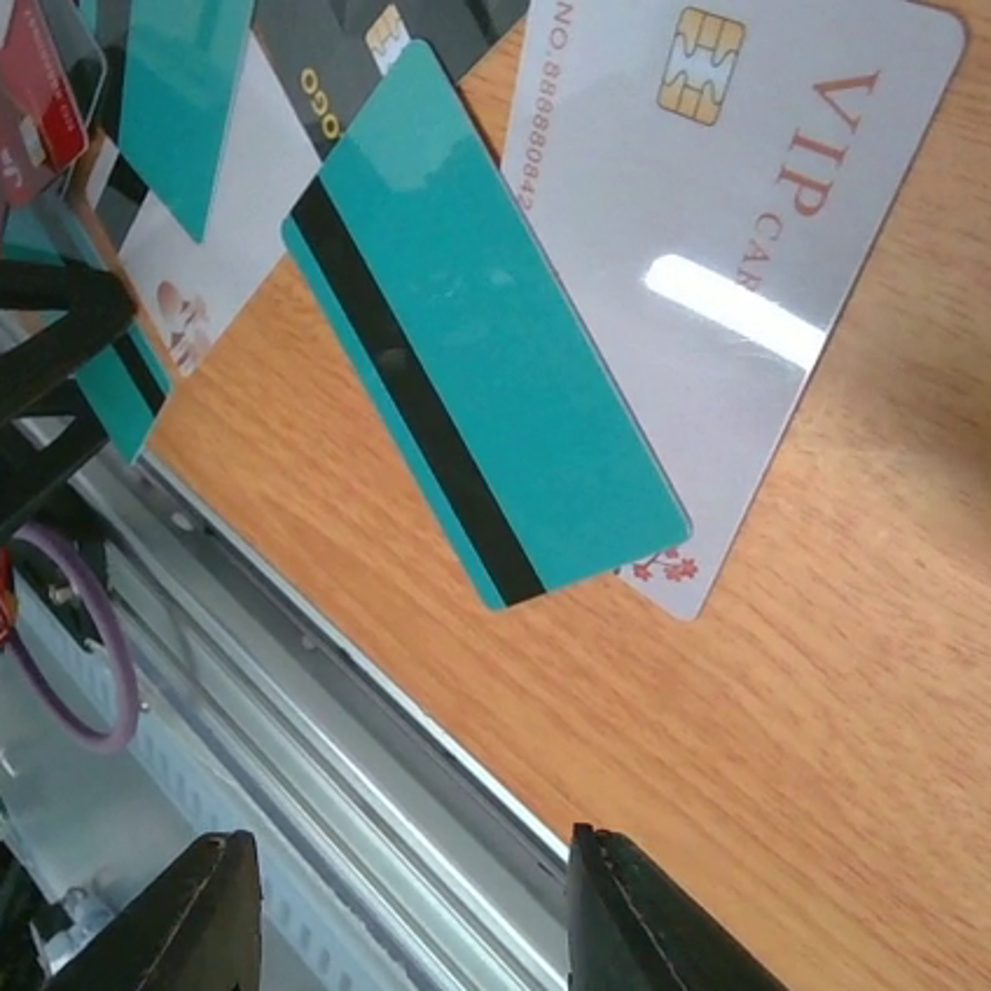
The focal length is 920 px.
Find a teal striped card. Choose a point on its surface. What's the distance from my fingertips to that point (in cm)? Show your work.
Where the fingertips would meet: at (413, 880), depth ≈ 9.5 cm
Teal striped card: at (484, 351), depth ≈ 15.3 cm
Forward = object depth - fingertip depth = 15.3 - 9.5 = 5.8 cm
Right of the fingertips ≈ 1.2 cm
Down from the fingertips ≈ -6.7 cm
Distance = √(forward² + right² + down²) = √(5.8² + 1.2² + (-6.7)²) = 8.9 cm
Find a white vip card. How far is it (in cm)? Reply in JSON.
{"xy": [742, 211], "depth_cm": 11.2}
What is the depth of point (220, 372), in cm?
22.0
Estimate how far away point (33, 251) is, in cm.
26.7
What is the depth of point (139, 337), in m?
0.243
